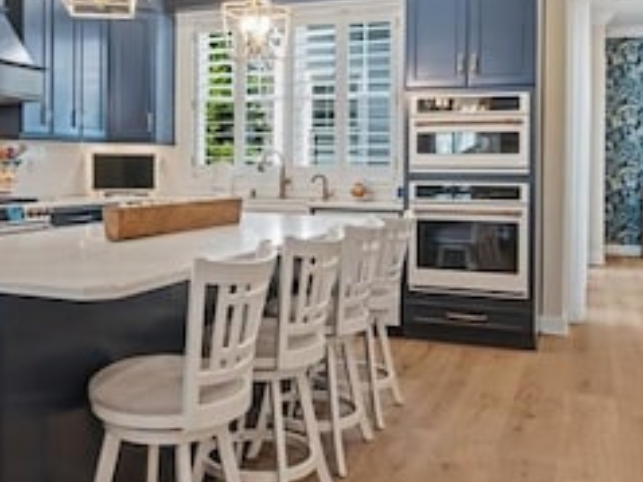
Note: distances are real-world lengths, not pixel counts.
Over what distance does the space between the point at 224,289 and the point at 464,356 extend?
345cm

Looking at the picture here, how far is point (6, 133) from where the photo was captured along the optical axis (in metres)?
5.47

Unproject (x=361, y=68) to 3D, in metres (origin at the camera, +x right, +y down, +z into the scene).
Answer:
(0.30, -1.36, 6.16)

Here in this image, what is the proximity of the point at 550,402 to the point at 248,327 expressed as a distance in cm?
259

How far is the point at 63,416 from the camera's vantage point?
2.21m

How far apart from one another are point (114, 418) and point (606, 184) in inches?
398

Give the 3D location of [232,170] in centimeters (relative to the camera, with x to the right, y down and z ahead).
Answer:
(-76, -60, 658)

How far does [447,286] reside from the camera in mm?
5598

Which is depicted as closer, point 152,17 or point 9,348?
point 9,348

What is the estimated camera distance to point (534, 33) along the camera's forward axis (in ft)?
17.2

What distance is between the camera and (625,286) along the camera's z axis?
847 centimetres

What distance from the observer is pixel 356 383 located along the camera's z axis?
358cm

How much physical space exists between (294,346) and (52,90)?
3.73 m

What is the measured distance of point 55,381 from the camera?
85.4 inches

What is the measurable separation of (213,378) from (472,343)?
12.2ft

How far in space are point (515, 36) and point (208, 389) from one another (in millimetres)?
3885

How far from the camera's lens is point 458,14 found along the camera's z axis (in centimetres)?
541

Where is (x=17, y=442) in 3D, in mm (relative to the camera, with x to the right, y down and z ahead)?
(-777, 506, 2024)

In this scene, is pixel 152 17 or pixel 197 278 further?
pixel 152 17

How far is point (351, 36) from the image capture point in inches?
243
